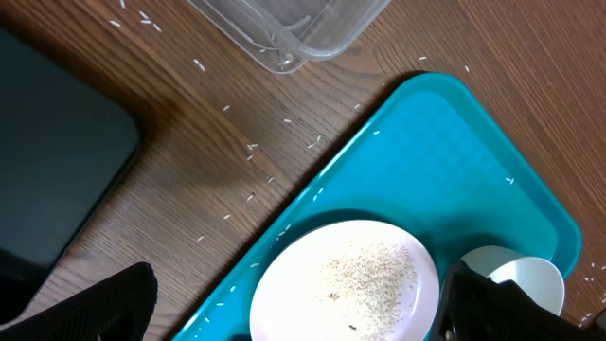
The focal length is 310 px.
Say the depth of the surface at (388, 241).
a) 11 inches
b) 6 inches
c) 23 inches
a
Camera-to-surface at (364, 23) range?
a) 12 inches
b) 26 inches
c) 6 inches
c
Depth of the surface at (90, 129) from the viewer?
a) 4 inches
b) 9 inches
b
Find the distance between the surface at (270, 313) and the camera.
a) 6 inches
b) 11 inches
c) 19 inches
b
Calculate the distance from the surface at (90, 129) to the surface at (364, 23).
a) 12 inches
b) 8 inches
b
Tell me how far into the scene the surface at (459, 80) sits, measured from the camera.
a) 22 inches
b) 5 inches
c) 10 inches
c
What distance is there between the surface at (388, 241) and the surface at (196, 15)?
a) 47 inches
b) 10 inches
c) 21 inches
b
